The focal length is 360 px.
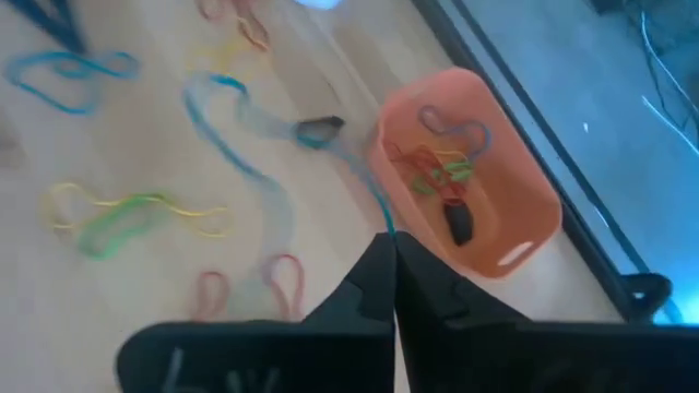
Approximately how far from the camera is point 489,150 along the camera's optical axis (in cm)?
41.0

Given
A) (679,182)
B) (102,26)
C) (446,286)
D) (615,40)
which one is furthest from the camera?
(615,40)

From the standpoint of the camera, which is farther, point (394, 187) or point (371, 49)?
point (371, 49)

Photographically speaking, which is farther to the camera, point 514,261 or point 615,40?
point 615,40

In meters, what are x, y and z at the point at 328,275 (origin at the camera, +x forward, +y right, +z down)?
(0.350, -0.019, 0.079)

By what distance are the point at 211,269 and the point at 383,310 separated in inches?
11.28

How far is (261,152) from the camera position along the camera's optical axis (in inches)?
14.31

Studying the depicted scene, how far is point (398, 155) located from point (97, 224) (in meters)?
0.301

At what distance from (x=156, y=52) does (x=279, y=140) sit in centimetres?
14.9

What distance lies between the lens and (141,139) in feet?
1.071

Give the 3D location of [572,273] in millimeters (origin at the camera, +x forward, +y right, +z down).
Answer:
(460, 294, 103)

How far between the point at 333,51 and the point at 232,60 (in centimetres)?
12.3

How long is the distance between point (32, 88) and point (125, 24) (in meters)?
0.105

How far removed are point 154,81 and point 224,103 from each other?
0.222 ft

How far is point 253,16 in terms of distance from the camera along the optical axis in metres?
0.409

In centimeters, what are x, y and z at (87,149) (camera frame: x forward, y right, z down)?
(30.8, -22.8, -4.0)

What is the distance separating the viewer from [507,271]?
328 millimetres

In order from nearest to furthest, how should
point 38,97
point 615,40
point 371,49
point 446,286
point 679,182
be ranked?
point 446,286, point 38,97, point 371,49, point 679,182, point 615,40

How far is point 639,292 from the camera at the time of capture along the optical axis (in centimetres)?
47.3

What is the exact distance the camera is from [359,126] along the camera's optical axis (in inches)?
16.35

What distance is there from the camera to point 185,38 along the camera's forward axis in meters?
0.371

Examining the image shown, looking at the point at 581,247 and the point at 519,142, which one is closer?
the point at 519,142

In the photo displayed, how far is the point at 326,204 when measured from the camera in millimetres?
371
